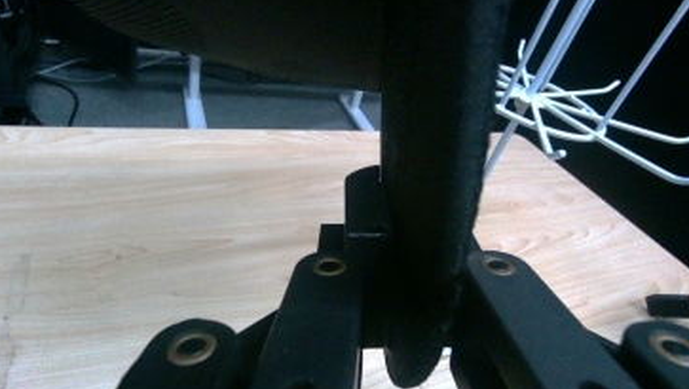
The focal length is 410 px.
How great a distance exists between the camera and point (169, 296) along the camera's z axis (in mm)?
317

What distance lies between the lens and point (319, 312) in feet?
0.208

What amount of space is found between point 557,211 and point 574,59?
35.29 inches

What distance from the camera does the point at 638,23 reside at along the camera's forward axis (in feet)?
3.468

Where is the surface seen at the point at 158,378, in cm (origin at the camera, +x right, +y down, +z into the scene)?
(-2.3, 2.3, 5.2)

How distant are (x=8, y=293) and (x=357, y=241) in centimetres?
32.4

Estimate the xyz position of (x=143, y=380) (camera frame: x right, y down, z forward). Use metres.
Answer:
(-0.025, 0.023, 0.051)

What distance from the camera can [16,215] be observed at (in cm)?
34.2

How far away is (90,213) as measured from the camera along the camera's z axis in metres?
0.362

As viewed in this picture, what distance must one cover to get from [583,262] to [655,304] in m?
0.080

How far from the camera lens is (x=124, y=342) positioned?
28.2 centimetres

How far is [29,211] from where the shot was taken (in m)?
0.348

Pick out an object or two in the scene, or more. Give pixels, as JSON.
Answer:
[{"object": "brim", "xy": [428, 179]}]

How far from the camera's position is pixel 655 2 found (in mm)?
1022

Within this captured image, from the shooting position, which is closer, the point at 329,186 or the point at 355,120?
the point at 329,186

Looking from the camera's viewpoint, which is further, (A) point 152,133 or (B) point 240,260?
(A) point 152,133

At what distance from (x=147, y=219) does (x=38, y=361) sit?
14.0 centimetres

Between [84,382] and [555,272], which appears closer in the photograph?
[84,382]
